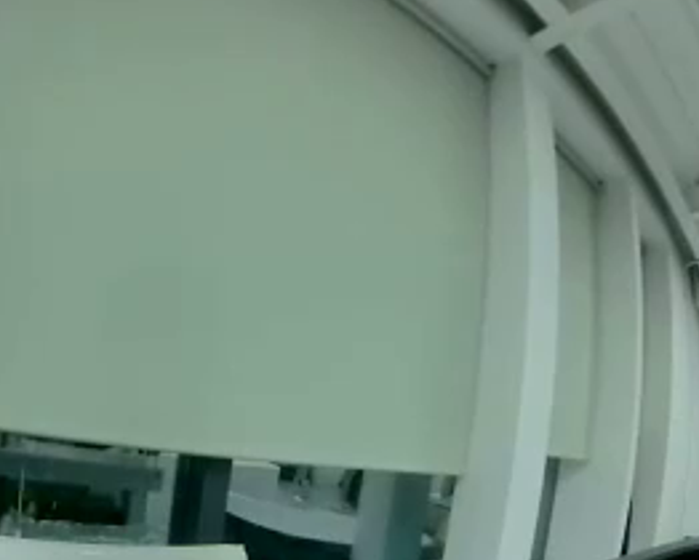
Tell me how far into the scene pixel [238, 382] sits, measured from the camera. (Unit: mm) Reply in plain English.
Answer: From the lens, pixel [238, 382] is about 775 mm away.
Depth reading at pixel [230, 177]? (Unit: mm) Reply in plain English.
Answer: Along the camera's viewing axis, pixel [230, 177] is 873 mm out.
Check if pixel [636, 300] is closer to camera than pixel [262, 169]. Reply YES or NO.
Answer: NO.
Is the camera closer to pixel [548, 326] than to pixel [646, 540]? Reply YES or NO.
Answer: YES.
How far are pixel [646, 540] and pixel [230, 177] from each other? (Unit: mm) Reply in plain English.
Answer: The distance of pixel [646, 540] from pixel [230, 177] is about 3038 mm.
How far from the camera would you say pixel [414, 468] is? (Unit: mm) Reply in plain English.
Answer: The distance from the camera to pixel [414, 468] comes out to 1009 mm.
Can you measure pixel [414, 468] to pixel [548, 326]? (Unit: mm) Reply in plain English.
Answer: The segment joining pixel [414, 468] and pixel [548, 326] has a length of 661 mm.
